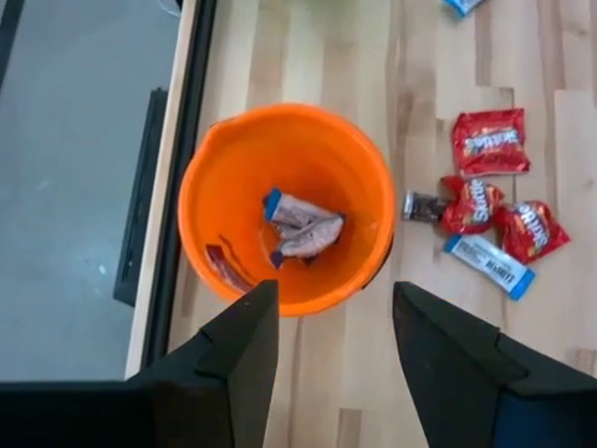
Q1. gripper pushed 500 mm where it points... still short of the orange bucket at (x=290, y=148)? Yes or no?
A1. no

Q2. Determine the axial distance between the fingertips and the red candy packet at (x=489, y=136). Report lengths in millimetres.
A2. 351

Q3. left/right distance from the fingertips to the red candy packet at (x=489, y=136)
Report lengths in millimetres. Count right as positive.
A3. 195

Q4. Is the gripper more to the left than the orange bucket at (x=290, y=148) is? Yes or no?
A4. no

